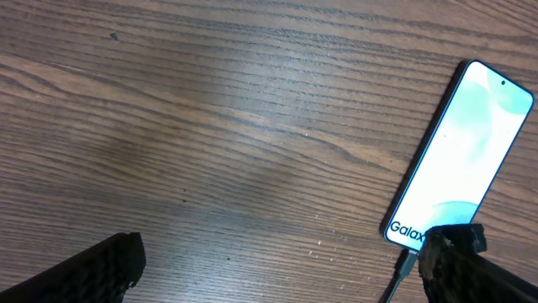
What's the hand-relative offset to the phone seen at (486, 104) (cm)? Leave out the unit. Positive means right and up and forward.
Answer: [17.3, 1.1, 14.0]
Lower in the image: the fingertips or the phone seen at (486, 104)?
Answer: the fingertips
